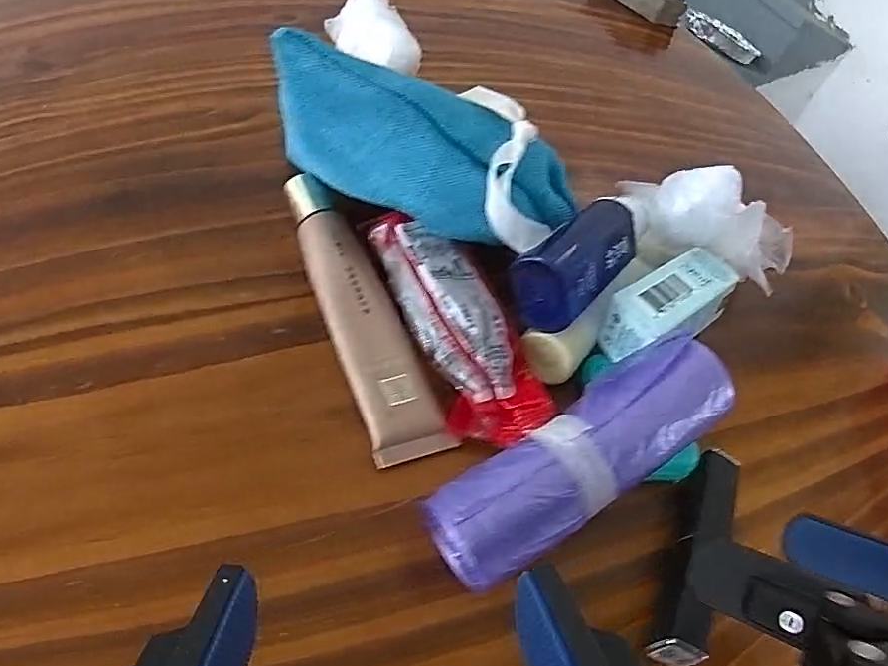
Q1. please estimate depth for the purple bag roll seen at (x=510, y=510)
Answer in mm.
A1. 163mm

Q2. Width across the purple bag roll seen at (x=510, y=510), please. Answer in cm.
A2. 3.0cm

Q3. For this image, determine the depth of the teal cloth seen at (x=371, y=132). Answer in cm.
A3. 18.8cm

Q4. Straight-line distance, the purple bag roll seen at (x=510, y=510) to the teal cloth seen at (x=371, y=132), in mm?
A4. 129mm

